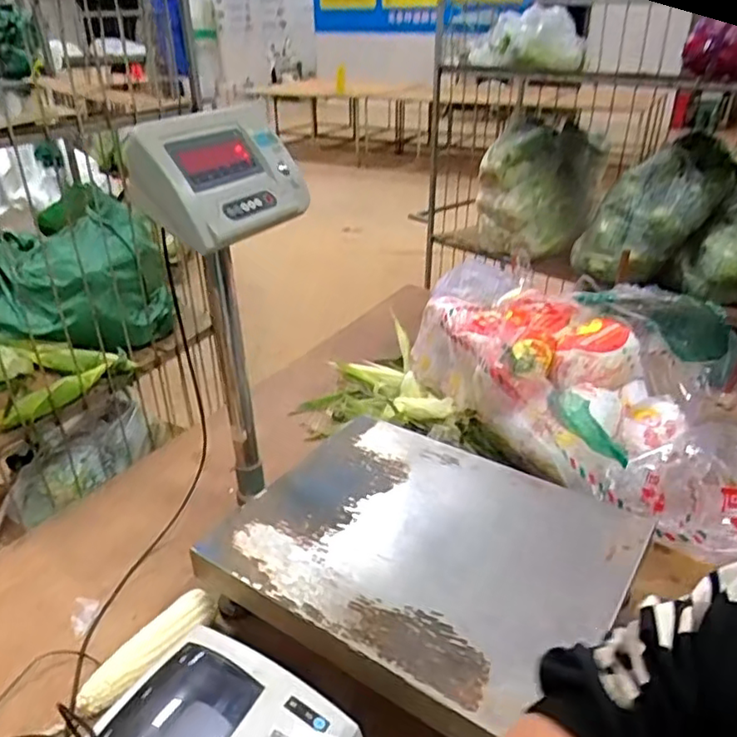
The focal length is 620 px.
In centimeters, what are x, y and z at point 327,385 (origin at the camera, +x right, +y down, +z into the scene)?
(-8.7, 3.6, 131.4)

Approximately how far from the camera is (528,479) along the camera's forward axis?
0.904 metres

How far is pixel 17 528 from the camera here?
1.665 meters

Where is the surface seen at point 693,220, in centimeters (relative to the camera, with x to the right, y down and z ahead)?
(100.5, -45.9, 192.4)

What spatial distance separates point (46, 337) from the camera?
155.7 cm

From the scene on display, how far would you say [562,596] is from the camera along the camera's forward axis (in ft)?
2.357

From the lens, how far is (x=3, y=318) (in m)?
1.589

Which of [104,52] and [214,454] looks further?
[104,52]

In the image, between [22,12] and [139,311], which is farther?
[22,12]

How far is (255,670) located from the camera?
0.612 metres

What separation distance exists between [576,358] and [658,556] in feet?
1.145

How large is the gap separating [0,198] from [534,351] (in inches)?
82.04

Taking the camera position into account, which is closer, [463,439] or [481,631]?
[481,631]

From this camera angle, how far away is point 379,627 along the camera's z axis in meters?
0.694

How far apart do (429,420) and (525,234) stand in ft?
4.476

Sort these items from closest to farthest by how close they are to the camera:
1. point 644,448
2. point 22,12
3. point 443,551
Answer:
point 443,551, point 644,448, point 22,12

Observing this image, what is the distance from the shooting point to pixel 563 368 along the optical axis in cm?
108.8

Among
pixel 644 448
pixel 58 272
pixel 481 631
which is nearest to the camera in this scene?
pixel 481 631

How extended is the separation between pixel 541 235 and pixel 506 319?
1.305 meters

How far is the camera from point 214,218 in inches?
28.12

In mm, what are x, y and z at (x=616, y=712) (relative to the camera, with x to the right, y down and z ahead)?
(143, 198, 358)

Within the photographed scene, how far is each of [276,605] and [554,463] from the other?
0.506 meters

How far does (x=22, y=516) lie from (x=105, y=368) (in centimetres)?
46.6
